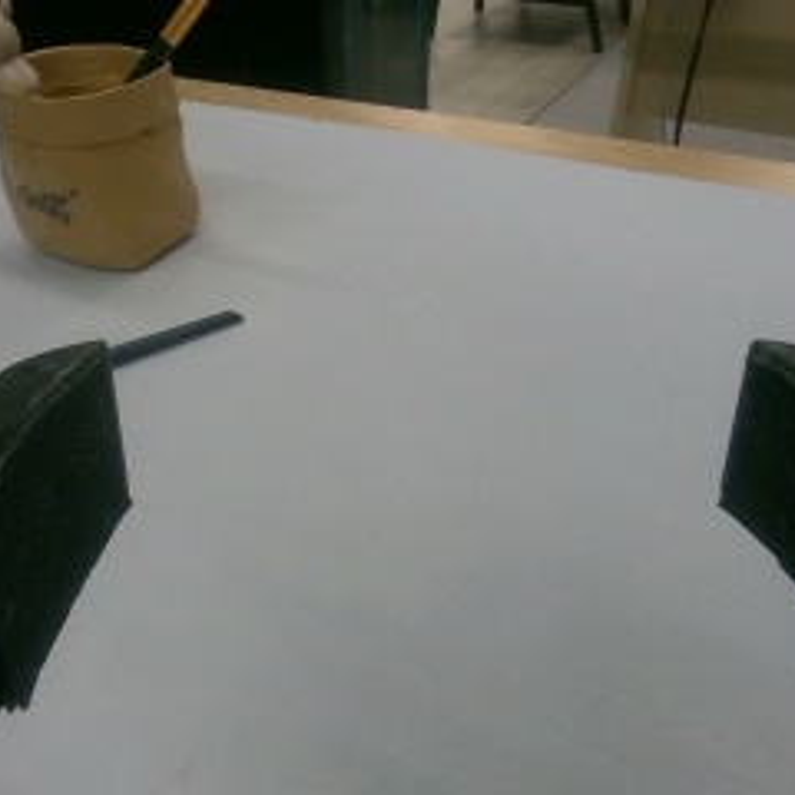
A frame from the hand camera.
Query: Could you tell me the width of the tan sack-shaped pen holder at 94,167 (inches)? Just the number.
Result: 3.1
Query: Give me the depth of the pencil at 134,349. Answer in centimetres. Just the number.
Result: 26.9
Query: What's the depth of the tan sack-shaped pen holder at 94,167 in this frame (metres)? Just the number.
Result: 0.290
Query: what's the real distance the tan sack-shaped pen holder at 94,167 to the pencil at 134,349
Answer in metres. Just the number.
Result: 0.081
